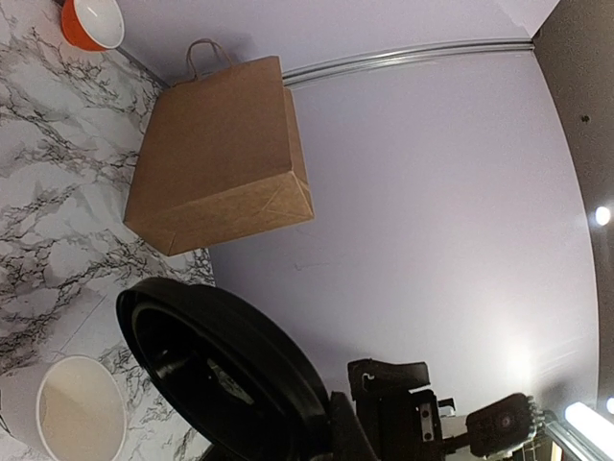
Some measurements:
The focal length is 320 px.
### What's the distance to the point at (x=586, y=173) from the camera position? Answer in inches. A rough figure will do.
59 inches or so.

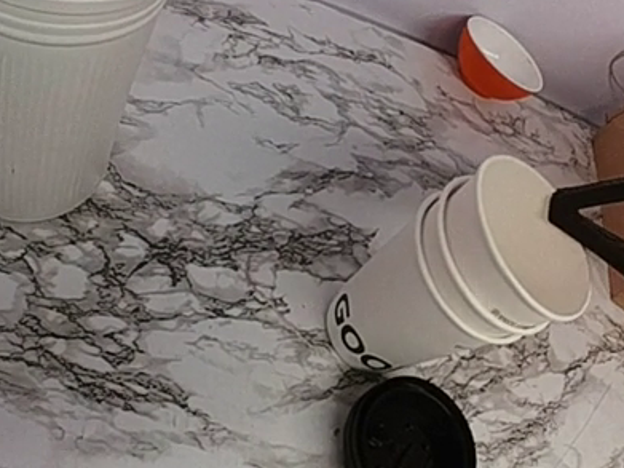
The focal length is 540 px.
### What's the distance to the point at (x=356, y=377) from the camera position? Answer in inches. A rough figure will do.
13 inches or so.

